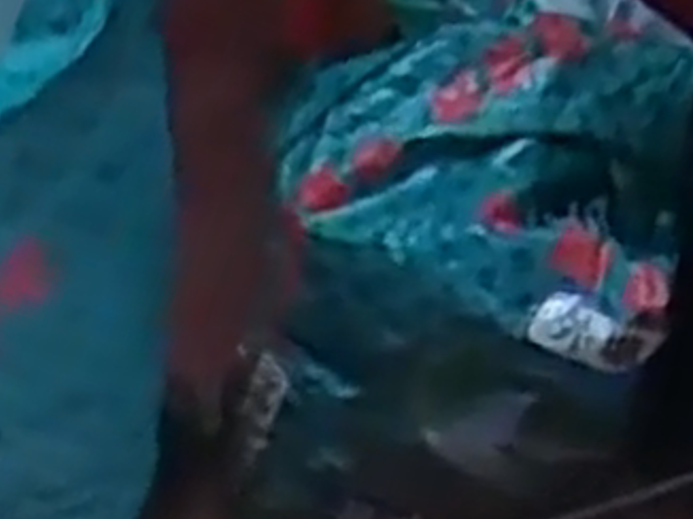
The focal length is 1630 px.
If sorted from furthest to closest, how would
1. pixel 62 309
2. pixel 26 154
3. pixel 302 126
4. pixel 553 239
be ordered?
1. pixel 302 126
2. pixel 553 239
3. pixel 62 309
4. pixel 26 154

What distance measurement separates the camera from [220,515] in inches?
45.29

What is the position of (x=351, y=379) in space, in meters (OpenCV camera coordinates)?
(0.004, 0.073, 0.997)

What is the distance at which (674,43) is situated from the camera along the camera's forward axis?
103.1cm

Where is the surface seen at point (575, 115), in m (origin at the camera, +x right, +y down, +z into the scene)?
(0.133, -0.084, 0.944)

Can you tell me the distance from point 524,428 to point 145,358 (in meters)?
0.259

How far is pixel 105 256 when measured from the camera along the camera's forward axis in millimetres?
741

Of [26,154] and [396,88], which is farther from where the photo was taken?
[396,88]

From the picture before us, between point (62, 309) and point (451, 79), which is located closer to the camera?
point (62, 309)

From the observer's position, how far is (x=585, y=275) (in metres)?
0.898

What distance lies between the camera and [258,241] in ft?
4.120

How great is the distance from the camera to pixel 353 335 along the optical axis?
38.62 inches

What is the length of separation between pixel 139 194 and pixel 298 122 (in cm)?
25.9

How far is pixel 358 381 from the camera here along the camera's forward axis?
3.266 ft

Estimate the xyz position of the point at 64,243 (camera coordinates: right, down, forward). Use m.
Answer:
(-0.119, -0.007, 0.701)

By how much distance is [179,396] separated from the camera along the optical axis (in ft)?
3.862

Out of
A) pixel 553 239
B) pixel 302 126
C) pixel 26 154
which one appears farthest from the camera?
pixel 302 126

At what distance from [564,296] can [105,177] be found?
283 mm

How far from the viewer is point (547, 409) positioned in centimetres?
96.9

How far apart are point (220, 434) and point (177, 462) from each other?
1.38 inches

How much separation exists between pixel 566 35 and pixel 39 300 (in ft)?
1.267

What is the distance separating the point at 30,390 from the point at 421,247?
24.8cm
